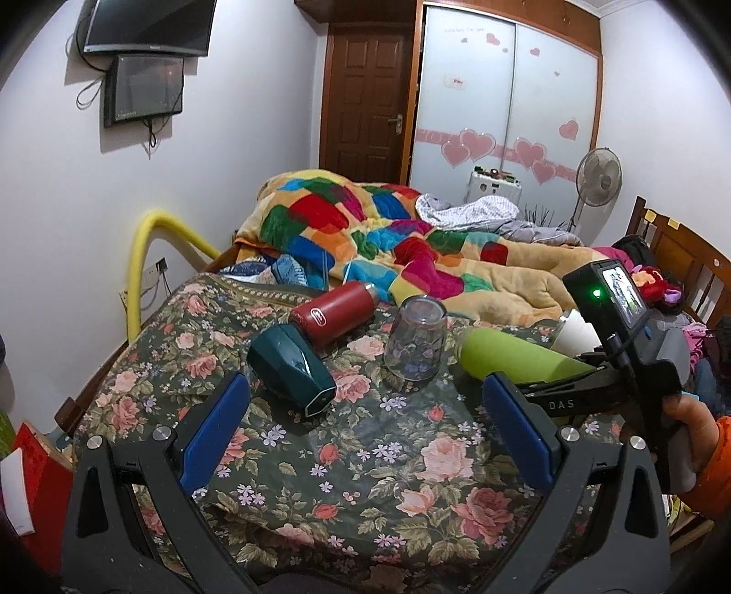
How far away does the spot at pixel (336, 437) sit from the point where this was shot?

approximately 0.264 metres

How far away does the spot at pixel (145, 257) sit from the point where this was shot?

approximately 0.980 metres

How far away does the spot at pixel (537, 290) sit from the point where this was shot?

approximately 0.636 metres

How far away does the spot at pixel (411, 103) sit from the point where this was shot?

approximately 1.705 metres

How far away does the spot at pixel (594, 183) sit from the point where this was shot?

approximately 1.255 metres

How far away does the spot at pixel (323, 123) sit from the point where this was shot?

approximately 2.456 metres

